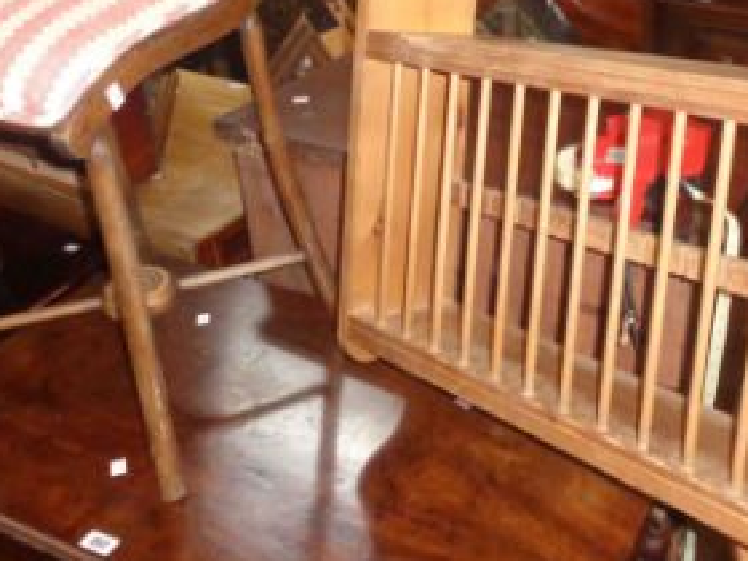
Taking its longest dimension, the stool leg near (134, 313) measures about 37 centimeters.
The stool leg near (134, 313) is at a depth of 121 centimeters.
